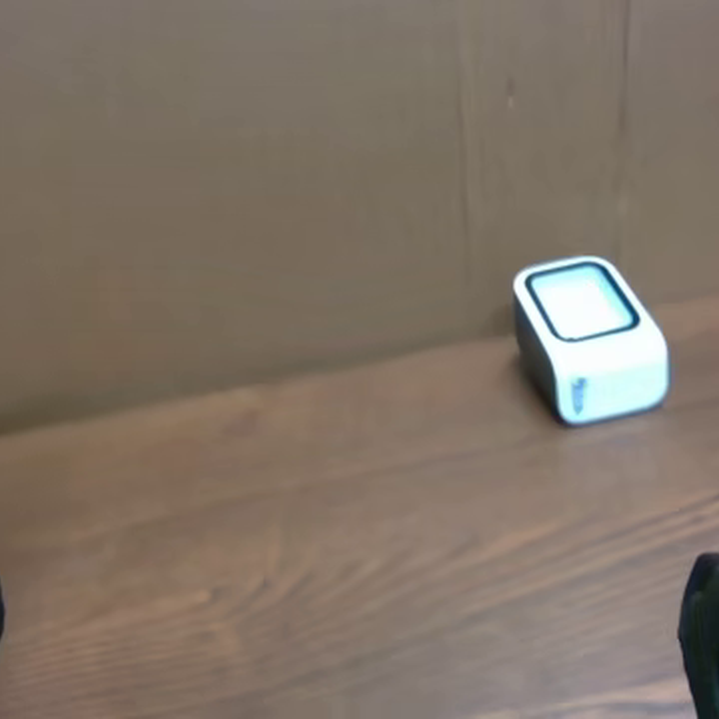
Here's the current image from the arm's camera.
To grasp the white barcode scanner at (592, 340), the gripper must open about 10 centimeters.
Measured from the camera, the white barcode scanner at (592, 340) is 50 centimeters away.
